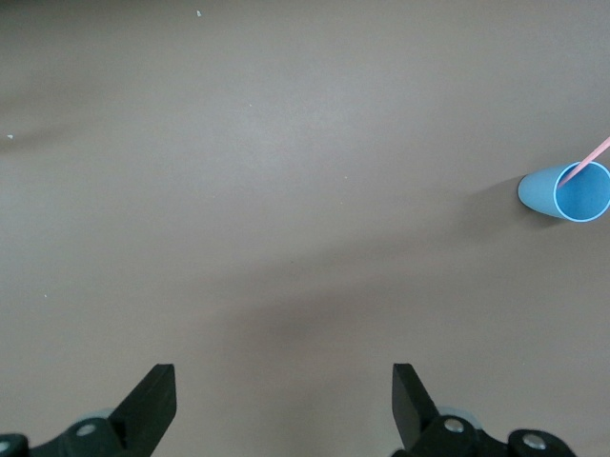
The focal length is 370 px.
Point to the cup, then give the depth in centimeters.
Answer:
(567, 190), 54.0 centimeters

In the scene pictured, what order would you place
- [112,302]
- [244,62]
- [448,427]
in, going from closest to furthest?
[448,427], [244,62], [112,302]

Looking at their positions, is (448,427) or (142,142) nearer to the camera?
(448,427)

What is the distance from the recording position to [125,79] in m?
0.532

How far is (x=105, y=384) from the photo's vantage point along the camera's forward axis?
1.965 ft

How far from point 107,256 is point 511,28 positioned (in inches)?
27.28

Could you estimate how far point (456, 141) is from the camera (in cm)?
55.3

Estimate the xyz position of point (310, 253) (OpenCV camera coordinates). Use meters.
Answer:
(0.004, 0.033, 0.579)

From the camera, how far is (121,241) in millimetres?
571

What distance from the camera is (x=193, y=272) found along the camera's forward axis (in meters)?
0.580

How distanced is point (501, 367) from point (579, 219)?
0.269 m

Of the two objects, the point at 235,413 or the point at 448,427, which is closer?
the point at 448,427

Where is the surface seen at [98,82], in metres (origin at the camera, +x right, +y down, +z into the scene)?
(-0.303, -0.218, 0.530)

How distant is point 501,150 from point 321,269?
329 millimetres

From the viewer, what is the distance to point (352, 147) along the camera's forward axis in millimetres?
557

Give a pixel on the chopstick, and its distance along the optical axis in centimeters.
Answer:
(591, 157), 46.3 centimeters

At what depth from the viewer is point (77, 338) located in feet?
1.937

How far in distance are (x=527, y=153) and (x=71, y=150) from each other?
688 millimetres

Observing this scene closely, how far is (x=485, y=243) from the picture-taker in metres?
0.580
